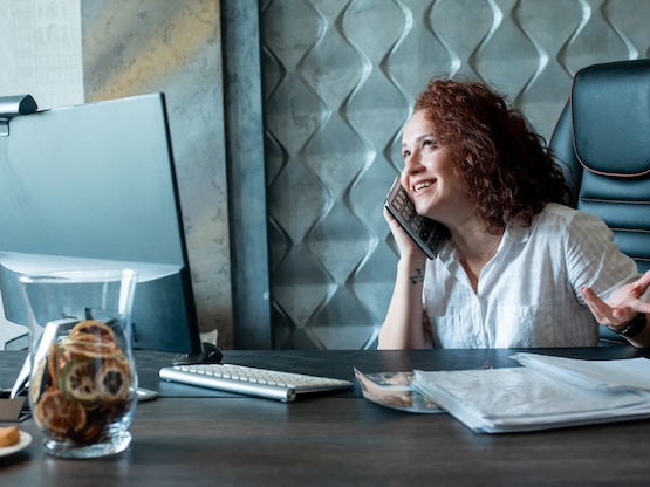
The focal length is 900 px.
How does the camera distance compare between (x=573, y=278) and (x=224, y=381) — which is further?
(x=573, y=278)

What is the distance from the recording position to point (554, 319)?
6.15ft

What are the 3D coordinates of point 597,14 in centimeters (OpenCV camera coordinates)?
(79, -66, 261)

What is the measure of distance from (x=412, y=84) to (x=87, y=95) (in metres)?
0.98

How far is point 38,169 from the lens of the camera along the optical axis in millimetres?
1327

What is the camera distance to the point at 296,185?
2.75 meters

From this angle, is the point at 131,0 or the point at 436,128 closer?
the point at 436,128

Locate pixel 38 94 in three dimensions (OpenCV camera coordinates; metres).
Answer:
(-0.89, -0.46, 2.82)

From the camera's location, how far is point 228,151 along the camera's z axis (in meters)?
2.70

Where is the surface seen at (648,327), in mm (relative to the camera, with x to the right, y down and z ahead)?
(577, 149, 1606)

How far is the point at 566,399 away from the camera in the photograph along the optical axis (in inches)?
43.8

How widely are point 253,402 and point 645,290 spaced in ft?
2.80

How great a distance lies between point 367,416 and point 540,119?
175 centimetres

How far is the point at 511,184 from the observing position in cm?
198

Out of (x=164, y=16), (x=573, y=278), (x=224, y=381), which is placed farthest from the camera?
(x=164, y=16)

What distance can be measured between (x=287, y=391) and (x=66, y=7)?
197 centimetres

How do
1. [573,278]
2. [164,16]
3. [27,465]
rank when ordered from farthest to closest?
[164,16] → [573,278] → [27,465]

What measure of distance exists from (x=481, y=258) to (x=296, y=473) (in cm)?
117

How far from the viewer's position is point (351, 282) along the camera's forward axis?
9.10 ft

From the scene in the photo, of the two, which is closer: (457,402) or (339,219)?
(457,402)

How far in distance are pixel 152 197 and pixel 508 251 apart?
3.13 feet

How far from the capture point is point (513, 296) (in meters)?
1.91

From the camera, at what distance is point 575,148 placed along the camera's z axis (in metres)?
2.21
